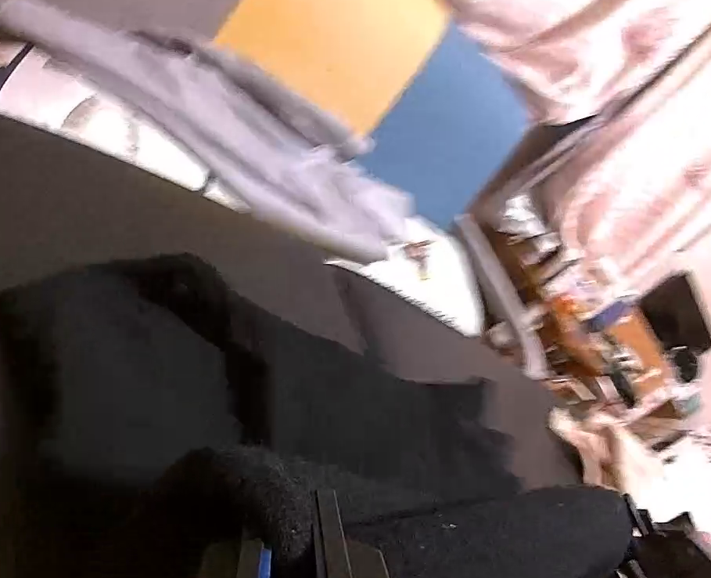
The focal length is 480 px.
Query: Roughly how far is the spot at pixel (685, 229) from the spot at pixel (586, 319) in the actual scene? I need it in centimeters.
Result: 59.7 centimetres.
Query: What's nearer the camera in this picture, the spot at pixel (292, 244) or the spot at pixel (34, 204)?
Result: The spot at pixel (34, 204).
Query: Locate a black knit garment with one point.
Result: (164, 366)
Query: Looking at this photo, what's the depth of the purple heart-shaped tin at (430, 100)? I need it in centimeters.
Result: Purple heart-shaped tin not found.
